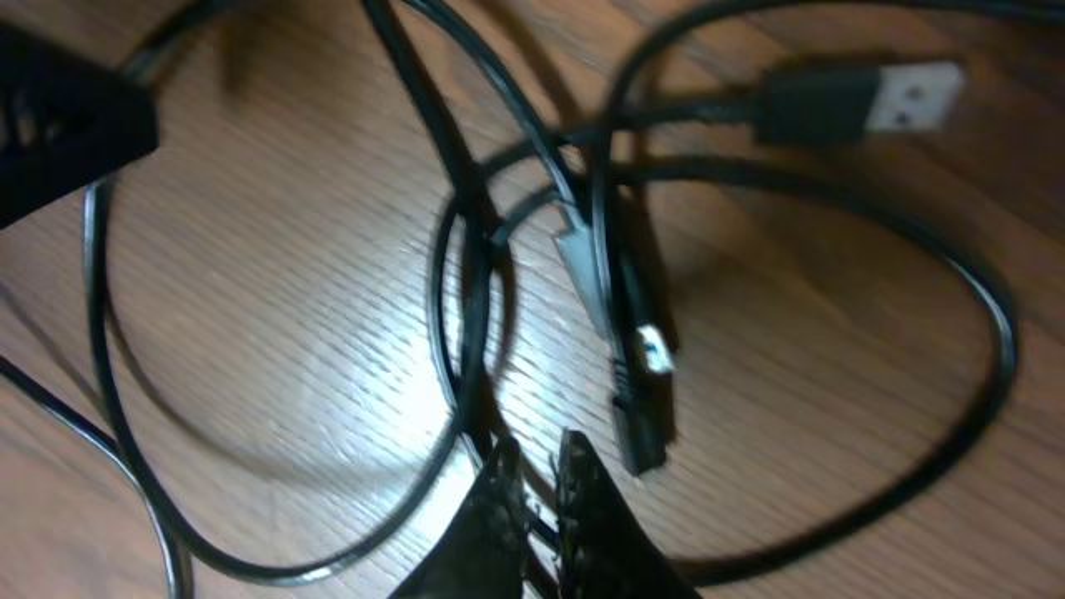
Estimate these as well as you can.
Tell me how wide the plug near (826,105) is. Tell me briefly. Around 14 millimetres across.
real length of the plug near (826,105)? Tell me briefly. Roughly 37 millimetres.
